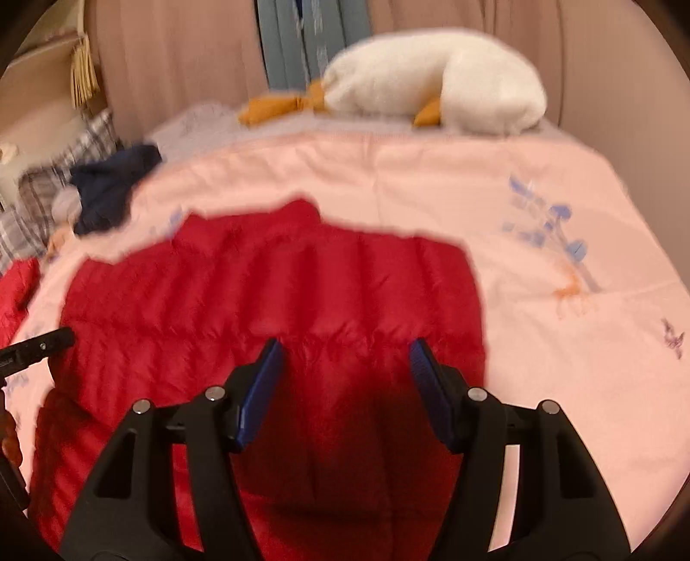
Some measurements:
[request] Quick one: the spot at pixel (372, 481) or the spot at pixel (184, 280), which is farther out from the camera?
[reply] The spot at pixel (184, 280).
[request] How much more depth does the spot at pixel (319, 198) have than the spot at pixel (390, 479)?
[reply] 0.248 meters.
[request] the spot at pixel (547, 264) or the spot at pixel (378, 145) nearer to camera
[reply] The spot at pixel (547, 264).
[request] What's the range from the camera to the spot at pixel (495, 86)?
[reply] 0.310 meters.
